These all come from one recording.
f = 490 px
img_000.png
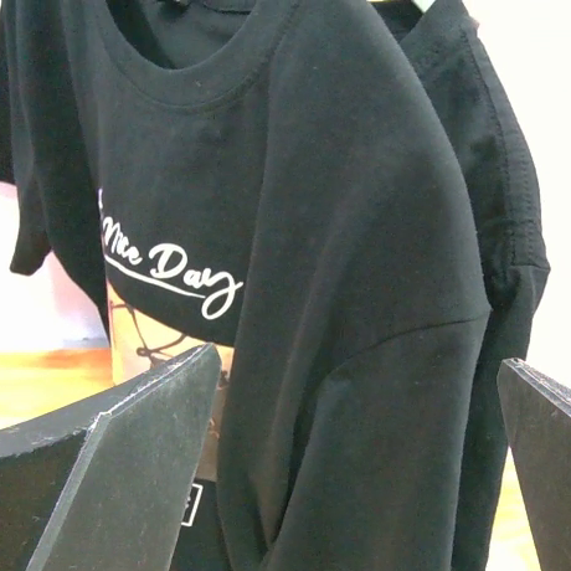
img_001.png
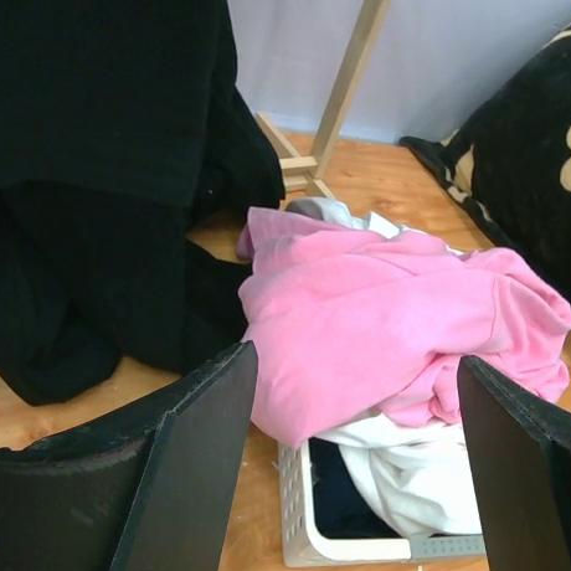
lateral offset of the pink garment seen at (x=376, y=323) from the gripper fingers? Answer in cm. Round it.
right by 1 centimeter
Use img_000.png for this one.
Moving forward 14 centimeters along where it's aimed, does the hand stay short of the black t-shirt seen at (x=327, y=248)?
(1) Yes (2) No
2
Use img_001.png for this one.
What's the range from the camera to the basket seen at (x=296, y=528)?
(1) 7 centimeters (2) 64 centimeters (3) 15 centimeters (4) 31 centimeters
4
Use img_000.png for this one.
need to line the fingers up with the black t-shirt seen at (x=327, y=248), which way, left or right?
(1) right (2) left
2
